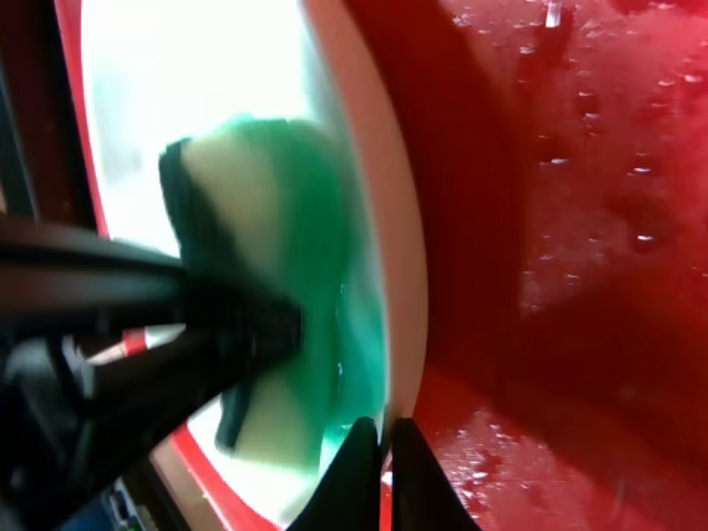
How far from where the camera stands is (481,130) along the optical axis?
83 millimetres

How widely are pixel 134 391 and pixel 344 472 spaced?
0.072 m

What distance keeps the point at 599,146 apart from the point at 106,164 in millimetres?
191

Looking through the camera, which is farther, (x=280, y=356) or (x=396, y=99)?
(x=280, y=356)

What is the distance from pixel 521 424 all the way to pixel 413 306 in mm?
32

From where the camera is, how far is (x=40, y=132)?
0.814ft

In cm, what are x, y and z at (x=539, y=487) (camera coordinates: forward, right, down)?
(9.3, 3.7, 4.5)

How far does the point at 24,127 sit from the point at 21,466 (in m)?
0.200

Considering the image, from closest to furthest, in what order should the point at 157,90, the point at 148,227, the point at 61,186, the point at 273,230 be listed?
the point at 273,230
the point at 157,90
the point at 148,227
the point at 61,186

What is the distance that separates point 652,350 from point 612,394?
11 mm

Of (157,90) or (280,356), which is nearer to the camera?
(280,356)

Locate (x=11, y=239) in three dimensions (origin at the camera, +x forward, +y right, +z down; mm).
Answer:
(106, -72, -5)

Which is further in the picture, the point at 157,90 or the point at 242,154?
the point at 157,90

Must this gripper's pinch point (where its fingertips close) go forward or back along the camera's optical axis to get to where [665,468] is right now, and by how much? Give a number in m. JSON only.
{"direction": "back", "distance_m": 0.023}

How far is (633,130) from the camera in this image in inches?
2.50

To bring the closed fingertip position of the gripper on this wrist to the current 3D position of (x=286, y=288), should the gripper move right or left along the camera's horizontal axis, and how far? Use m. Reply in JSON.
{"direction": "left", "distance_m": 0.022}

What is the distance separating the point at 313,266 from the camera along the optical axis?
113 millimetres

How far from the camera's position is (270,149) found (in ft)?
0.353

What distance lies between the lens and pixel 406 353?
0.098 meters

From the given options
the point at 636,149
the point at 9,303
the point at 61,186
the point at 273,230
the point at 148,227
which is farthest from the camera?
the point at 61,186

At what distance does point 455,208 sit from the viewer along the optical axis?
0.092 metres

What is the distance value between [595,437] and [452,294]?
1.46 inches

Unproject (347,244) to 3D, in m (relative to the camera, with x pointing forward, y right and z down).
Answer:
(0.110, -0.001, -0.005)

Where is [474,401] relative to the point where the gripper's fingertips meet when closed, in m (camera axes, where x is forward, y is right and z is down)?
(0.007, 0.020, -0.005)

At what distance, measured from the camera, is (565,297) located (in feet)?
0.257

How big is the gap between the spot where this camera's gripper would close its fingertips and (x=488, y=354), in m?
0.027

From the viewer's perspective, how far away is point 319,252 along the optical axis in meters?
0.112
